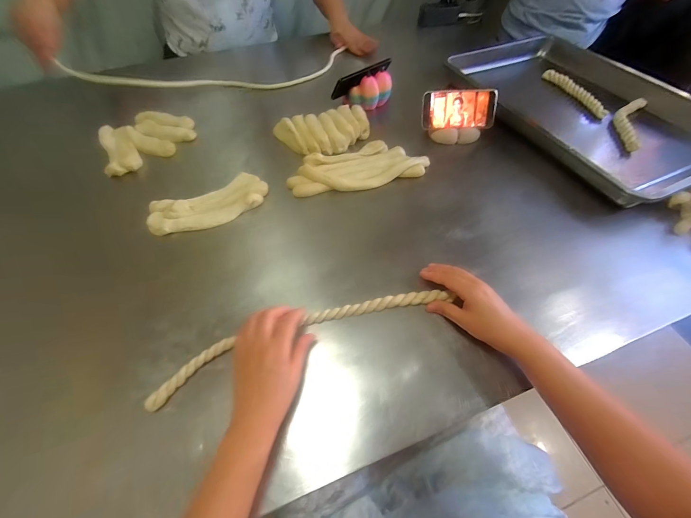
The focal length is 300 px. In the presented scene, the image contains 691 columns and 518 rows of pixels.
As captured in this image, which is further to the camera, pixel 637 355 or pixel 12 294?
pixel 637 355

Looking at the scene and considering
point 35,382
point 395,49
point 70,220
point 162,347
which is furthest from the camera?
point 395,49

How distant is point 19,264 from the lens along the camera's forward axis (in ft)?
2.720

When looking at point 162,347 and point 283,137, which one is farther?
point 283,137

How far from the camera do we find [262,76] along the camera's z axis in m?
1.122

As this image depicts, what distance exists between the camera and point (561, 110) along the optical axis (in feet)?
2.558

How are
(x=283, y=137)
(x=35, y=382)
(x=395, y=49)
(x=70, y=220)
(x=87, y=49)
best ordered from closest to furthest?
(x=283, y=137) < (x=35, y=382) < (x=70, y=220) < (x=87, y=49) < (x=395, y=49)

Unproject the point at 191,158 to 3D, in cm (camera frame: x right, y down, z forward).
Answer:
(-35.2, -22.8, 68.8)

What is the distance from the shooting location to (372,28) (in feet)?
5.019

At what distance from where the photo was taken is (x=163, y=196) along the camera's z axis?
661 mm

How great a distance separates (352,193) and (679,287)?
60.0 centimetres

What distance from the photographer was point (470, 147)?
66.4 cm

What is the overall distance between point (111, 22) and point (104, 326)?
1.115 meters

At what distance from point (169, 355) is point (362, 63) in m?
0.936

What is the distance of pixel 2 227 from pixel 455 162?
118.4 cm

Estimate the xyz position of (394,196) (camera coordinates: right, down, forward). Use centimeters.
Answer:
(9.1, -11.7, 56.4)

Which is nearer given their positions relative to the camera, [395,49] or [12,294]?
[12,294]

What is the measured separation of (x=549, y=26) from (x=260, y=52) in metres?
1.028

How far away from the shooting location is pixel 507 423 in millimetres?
479

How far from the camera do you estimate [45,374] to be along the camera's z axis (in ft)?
2.593

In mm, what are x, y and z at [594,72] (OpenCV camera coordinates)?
(687, -517, 835)

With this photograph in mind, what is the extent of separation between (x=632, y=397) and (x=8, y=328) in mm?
2077

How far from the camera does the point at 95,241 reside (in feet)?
3.561
